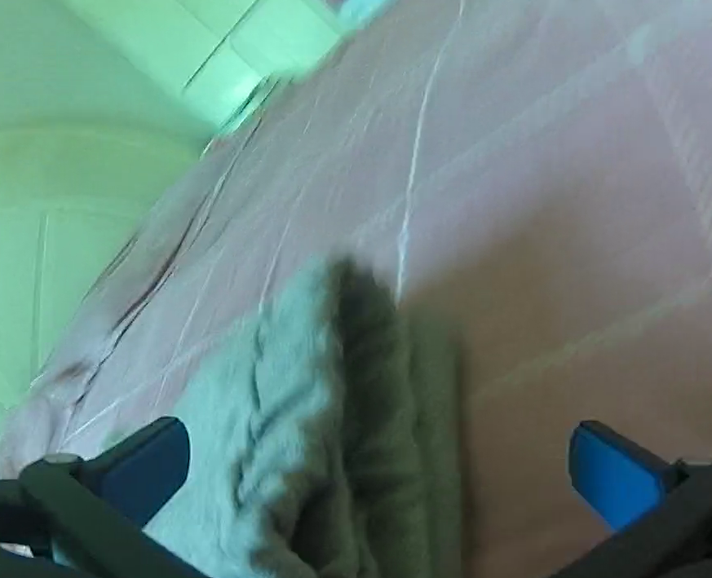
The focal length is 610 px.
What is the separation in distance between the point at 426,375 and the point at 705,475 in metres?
0.143

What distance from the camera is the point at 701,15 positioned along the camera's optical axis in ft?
0.823

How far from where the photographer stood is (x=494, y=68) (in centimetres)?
41.4

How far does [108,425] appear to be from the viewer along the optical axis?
2.209ft

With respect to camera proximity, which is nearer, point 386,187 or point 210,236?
point 386,187

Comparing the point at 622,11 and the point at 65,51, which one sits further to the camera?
the point at 65,51

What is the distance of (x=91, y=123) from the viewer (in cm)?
160.4

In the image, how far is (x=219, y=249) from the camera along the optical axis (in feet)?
2.448

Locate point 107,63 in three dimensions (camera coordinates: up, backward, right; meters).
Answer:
(0.719, -1.758, -0.803)

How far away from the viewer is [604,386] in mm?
181

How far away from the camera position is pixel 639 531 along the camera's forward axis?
7.0 cm

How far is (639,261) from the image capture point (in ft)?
0.665

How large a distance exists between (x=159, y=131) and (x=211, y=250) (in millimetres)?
1159

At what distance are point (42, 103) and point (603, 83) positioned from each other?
163.5cm

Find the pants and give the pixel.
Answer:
[346,431]

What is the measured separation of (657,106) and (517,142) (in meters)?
0.095

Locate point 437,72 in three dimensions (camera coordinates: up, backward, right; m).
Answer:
(0.188, -0.507, 0.070)

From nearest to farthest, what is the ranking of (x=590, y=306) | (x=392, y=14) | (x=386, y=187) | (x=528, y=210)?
1. (x=590, y=306)
2. (x=528, y=210)
3. (x=386, y=187)
4. (x=392, y=14)
